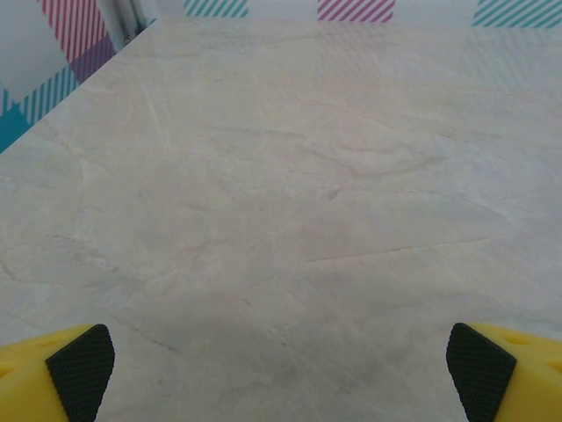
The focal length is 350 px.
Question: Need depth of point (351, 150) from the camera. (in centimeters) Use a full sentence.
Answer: Along the camera's viewing axis, point (351, 150) is 24.6 cm out.

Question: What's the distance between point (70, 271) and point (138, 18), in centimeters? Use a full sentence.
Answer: Taking depth into account, point (70, 271) and point (138, 18) are 39.6 cm apart.

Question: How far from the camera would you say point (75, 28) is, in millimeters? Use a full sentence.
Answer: Along the camera's viewing axis, point (75, 28) is 392 mm out.

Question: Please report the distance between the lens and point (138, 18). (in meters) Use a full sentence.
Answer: The camera is separated from point (138, 18) by 0.451 m.

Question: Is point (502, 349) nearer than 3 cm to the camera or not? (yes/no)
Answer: No.

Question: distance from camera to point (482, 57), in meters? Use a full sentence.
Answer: The distance between the lens and point (482, 57) is 0.327 m.

